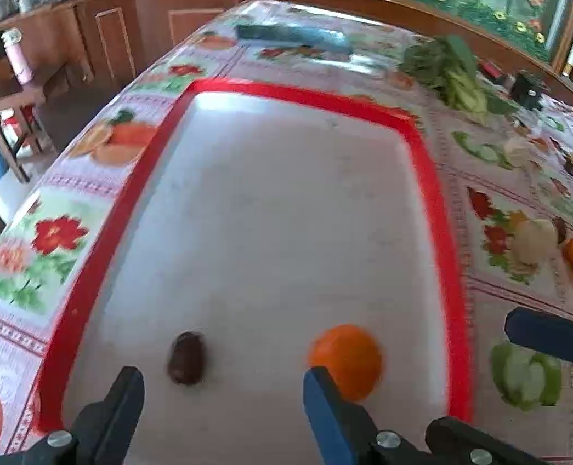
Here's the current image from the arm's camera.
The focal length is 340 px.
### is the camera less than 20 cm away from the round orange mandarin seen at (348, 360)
Yes.

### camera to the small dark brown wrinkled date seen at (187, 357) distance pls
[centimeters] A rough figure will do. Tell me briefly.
About 14 cm.

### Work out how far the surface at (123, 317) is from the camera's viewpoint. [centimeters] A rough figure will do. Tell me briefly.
Maybe 16 cm.

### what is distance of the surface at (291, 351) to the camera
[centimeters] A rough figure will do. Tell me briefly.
The camera is 17 cm from the surface at (291, 351).

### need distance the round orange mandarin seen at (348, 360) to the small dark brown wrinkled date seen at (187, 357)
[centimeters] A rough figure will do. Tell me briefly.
About 7 cm.

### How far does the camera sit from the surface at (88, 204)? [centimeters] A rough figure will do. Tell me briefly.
Estimated at 21 cm.

